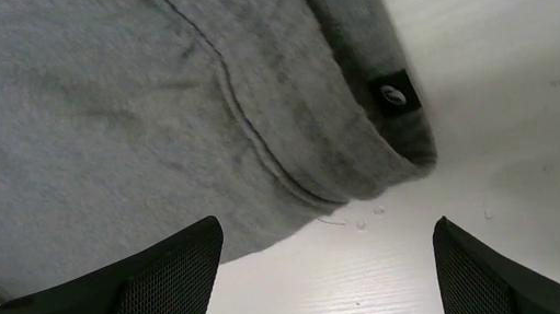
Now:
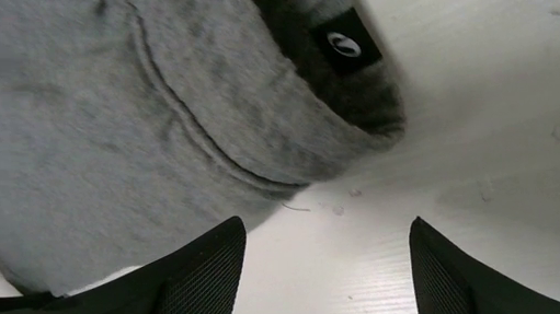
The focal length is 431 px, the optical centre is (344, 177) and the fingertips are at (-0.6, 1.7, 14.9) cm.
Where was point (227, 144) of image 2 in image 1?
[292, 168]
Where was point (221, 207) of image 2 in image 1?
[271, 220]
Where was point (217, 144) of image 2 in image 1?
[283, 168]
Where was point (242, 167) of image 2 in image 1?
[302, 187]
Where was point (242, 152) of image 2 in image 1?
[305, 175]
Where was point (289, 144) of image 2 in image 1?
[349, 170]
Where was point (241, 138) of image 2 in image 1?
[309, 164]
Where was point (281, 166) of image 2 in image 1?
[339, 187]
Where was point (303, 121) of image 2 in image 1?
[367, 153]
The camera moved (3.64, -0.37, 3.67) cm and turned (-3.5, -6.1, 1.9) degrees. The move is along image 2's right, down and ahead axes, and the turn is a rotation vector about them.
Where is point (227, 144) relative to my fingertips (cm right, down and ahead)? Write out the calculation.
Match in image 1: (292, 168)
Lens distortion: small
With the camera's turn undone = (292, 168) rotated by (3.5, 6.1, -1.9) degrees = (337, 143)
Shift in x = 337 - 227 = 110 px
Pixels from centre = 337 - 344 = -7 px
Depth = (focal length * move right - pixels from centre * move ahead) / shift = (431 * 3.64 - (-7) * 3.67) / 110 = (1568.84 - (-25.69)) / 110 = 1594.53 / 110 = 14.5 cm
Right of the camera = (x - centre x) * depth / focal length = (227 - 344) * 14.5 / 431 = -3.9 cm
Down from the camera = (y - centre y) * depth / focal length = (144 - 177) * 14.5 / 431 = -1.1 cm
Offset = (right, down, depth) - fingertips = (-3.9, -1.1, 14.5) - (-0.6, 1.7, 14.9) = (-3.3, -2.8, -0.4) cm
Between the fingers? no
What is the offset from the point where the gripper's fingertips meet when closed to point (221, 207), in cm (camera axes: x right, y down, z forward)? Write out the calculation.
Match in image 1: (271, 220)
Lens distortion: small
With the camera's turn undone = (271, 220) rotated by (3.5, 6.1, -1.9) degrees = (319, 195)
Shift in x = 319 - 221 = 98 px
Pixels from centre = 319 - 344 = -25 px
Depth = (focal length * move right - pixels from centre * move ahead) / shift = (431 * 3.64 - (-25) * 3.67) / 98 = (1568.84 - (-91.75)) / 98 = 1660.59 / 98 = 16.9 cm
Right of the camera = (x - centre x) * depth / focal length = (221 - 344) * 16.9 / 431 = -4.8 cm
Down from the camera = (y - centre y) * depth / focal length = (207 - 177) * 16.9 / 431 = 1.2 cm
Offset = (right, down, depth) - fingertips = (-4.8, 1.2, 16.9) - (-0.6, 1.7, 14.9) = (-4.2, -0.5, 2.0) cm
Between the fingers? no
